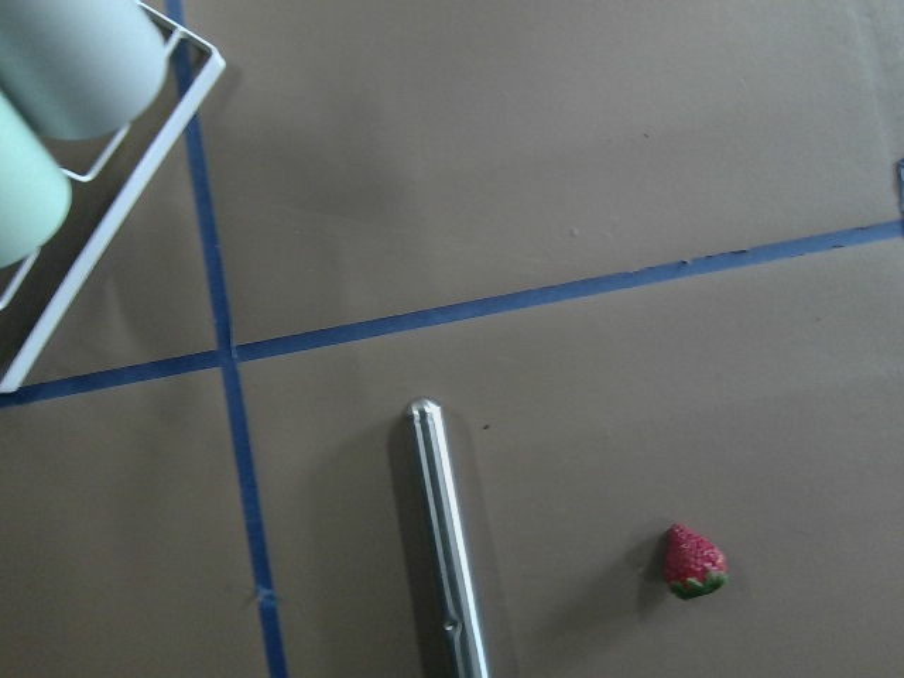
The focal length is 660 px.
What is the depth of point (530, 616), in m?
0.36
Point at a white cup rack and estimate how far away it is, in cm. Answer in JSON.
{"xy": [30, 345], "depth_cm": 36.3}
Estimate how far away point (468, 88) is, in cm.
38.4
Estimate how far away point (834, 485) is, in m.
0.37
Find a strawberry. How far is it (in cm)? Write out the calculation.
Position in the image: (695, 561)
Edge pixels: (695, 533), (695, 596)
Span in pixels = 596 − 533 = 63 px
Physical span ≈ 3.2 cm
Distance = focal length × physical span ÷ span in pixels = 660 × 3.2 ÷ 63 = 33.5 cm
